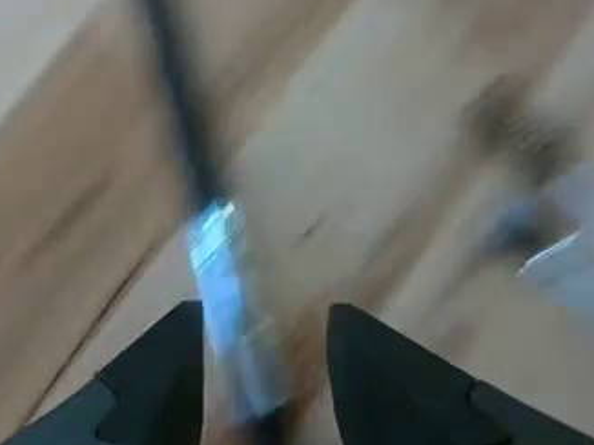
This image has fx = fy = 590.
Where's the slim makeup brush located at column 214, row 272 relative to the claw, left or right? Left, judging by the image.
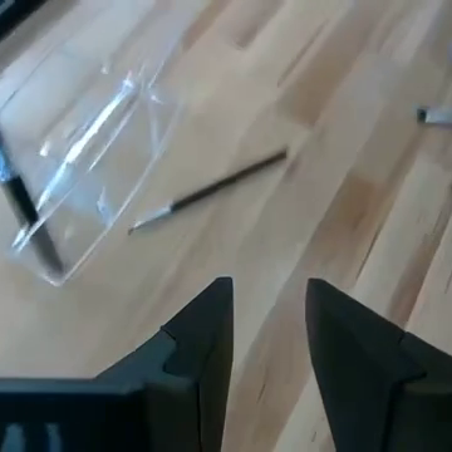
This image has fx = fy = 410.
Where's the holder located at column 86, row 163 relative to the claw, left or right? Left, judging by the image.
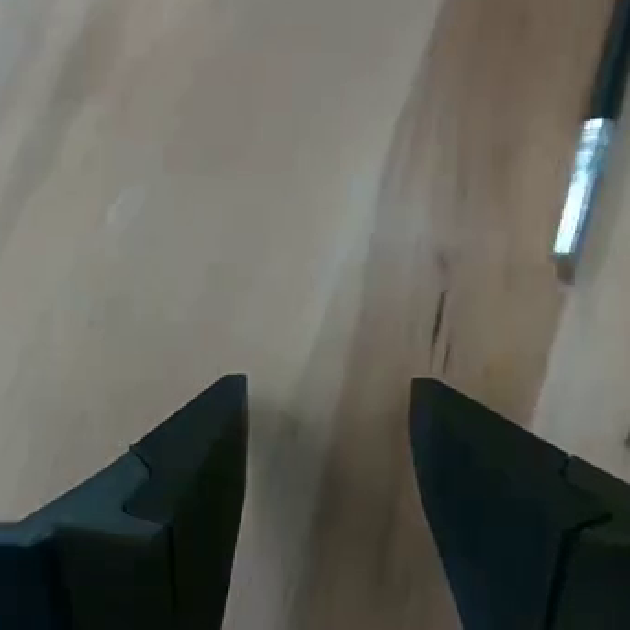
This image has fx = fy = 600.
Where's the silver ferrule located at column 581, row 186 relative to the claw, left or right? Right, judging by the image.
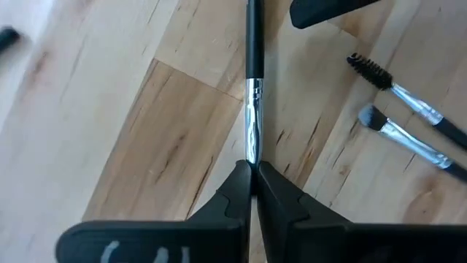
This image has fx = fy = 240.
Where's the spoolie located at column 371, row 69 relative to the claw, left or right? Right, judging by the image.
